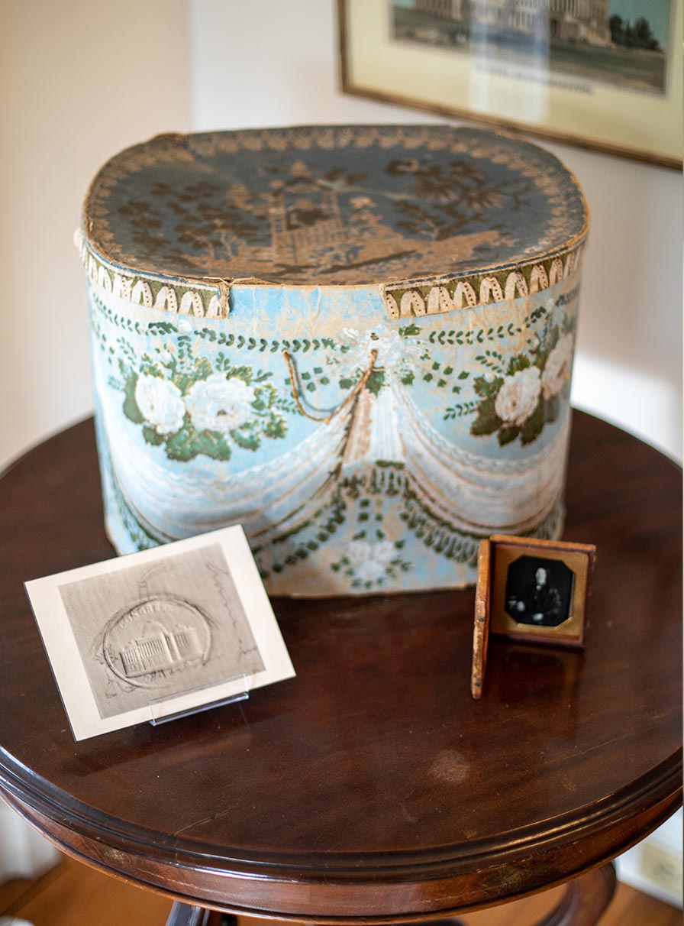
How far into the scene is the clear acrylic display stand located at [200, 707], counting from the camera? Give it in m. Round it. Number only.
1.2

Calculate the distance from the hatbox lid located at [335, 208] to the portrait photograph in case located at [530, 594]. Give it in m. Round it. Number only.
0.4

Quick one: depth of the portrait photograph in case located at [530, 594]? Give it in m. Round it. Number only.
1.3

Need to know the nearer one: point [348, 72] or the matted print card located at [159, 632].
matted print card located at [159, 632]

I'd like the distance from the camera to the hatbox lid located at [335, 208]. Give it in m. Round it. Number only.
1.4

